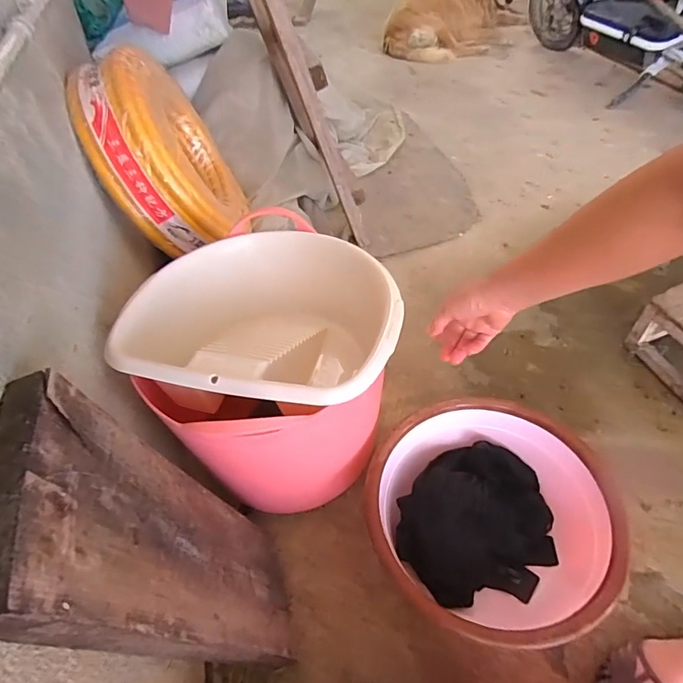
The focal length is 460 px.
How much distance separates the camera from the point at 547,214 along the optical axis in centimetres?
155.5

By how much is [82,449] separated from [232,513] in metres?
0.333

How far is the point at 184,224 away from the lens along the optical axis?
101.1 cm

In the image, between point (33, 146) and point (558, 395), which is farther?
point (558, 395)

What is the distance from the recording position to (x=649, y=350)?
1.092 metres

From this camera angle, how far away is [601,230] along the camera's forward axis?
1.294 ft

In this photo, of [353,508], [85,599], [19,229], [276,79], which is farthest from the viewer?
[276,79]

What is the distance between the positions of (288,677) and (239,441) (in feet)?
1.250

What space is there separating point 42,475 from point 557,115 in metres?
2.262

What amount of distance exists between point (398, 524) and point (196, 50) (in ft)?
4.476

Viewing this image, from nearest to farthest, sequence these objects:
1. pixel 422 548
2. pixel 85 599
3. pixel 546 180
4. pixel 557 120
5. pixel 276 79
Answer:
1. pixel 85 599
2. pixel 422 548
3. pixel 276 79
4. pixel 546 180
5. pixel 557 120

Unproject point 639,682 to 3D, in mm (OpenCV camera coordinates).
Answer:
(442, 505, 686)

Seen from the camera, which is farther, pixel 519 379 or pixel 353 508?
pixel 519 379

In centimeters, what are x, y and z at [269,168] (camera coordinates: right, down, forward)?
(-22.7, -54.7, 146.3)

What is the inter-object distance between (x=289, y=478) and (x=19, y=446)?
55.7 cm

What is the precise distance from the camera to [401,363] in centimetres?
117.7

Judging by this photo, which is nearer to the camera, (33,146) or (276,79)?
(33,146)

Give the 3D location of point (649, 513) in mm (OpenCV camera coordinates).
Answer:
(587, 328, 881)

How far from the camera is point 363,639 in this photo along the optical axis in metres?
0.782

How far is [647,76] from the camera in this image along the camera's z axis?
2.014 m

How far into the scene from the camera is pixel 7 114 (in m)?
0.668

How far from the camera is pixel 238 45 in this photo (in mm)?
1374

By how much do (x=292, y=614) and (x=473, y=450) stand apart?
454mm
